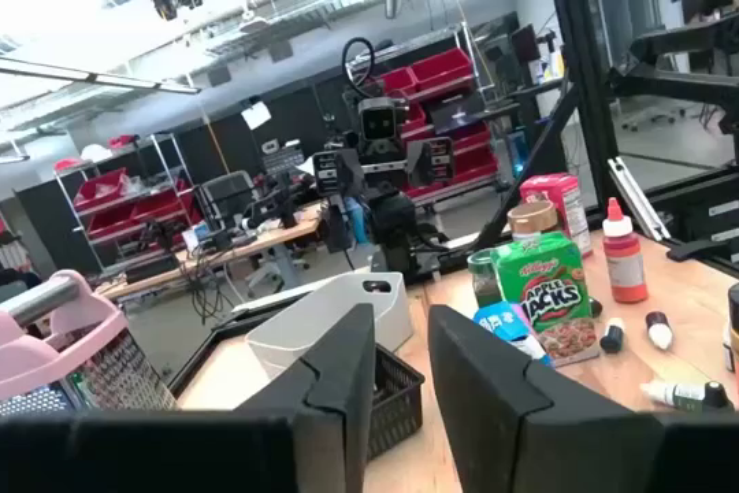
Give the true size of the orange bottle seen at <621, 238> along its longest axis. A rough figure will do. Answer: approximately 12 cm
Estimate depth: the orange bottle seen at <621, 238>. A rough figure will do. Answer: approximately 48 cm
